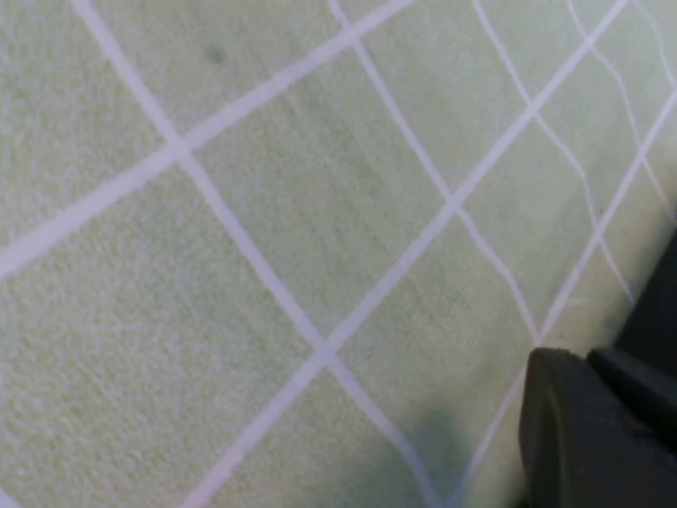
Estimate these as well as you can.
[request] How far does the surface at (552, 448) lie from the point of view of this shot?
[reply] Close to 9.6 cm.
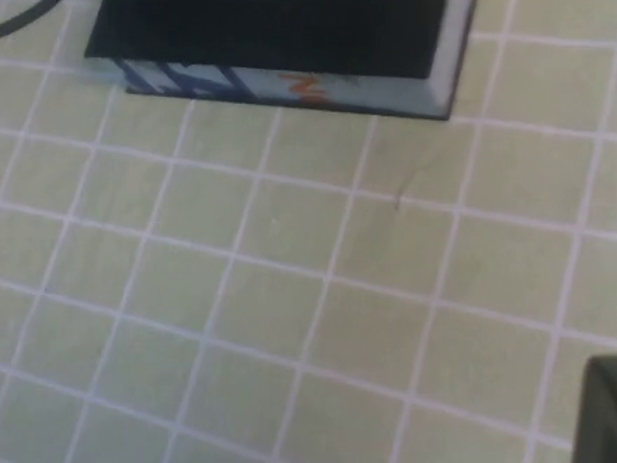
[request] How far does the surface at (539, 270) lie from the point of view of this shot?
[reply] Close to 32.7 cm.
